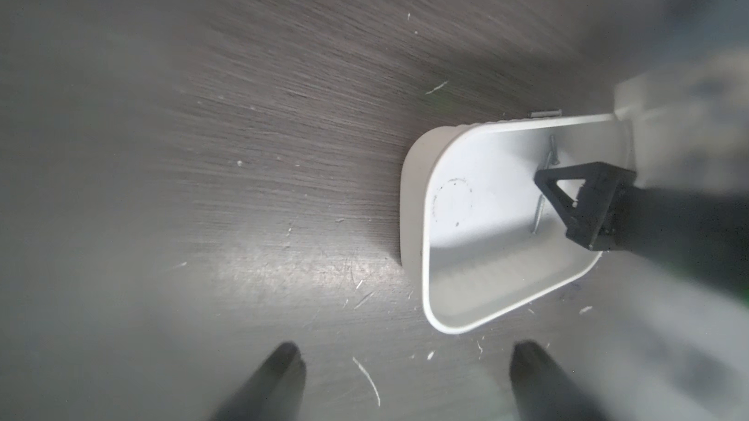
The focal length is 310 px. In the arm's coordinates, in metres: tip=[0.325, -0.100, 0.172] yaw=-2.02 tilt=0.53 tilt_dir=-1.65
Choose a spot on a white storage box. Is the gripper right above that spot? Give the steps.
White storage box: at (478, 264)
Where the gripper would land: (293, 210)
Error right in the image ~ 0.169 m
Error up in the image ~ -0.079 m
Image right, in the arm's axes = (cos(yaw), sin(yaw)) = (cos(-2.02), sin(-2.02)) = (-0.434, -0.901)
Image up, in the arm's axes = (-sin(yaw), cos(yaw)) = (0.901, -0.434)
Move = error right * image right + error up * image up = 0.169 * (-0.434, -0.901) + (-0.079) * (0.901, -0.434) = (-0.145, -0.118) m
Target = tip + move = (0.325, -0.100) + (-0.145, -0.118) = (0.180, -0.218) m
Length of the move = sqrt((-0.145)**2 + (-0.118)**2) = 0.187 m
Lined up (within 0.02 m)? 0.187 >= 0.02, so no
